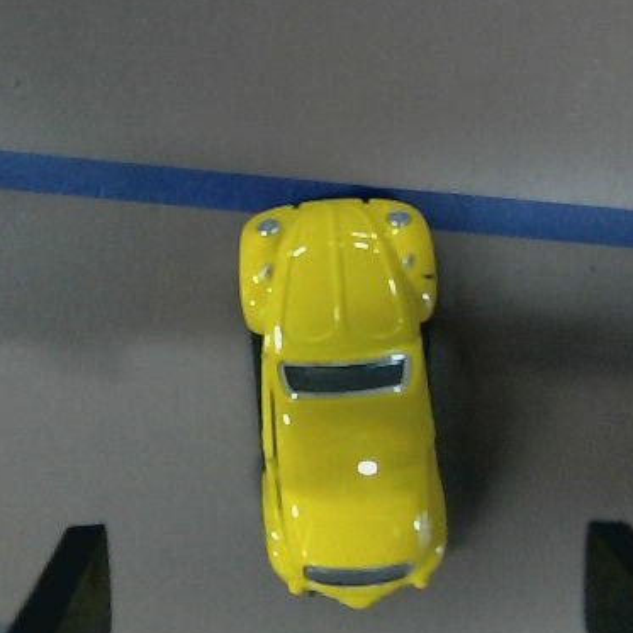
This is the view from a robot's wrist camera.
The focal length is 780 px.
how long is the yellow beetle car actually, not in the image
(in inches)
4.0
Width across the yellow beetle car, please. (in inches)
1.6
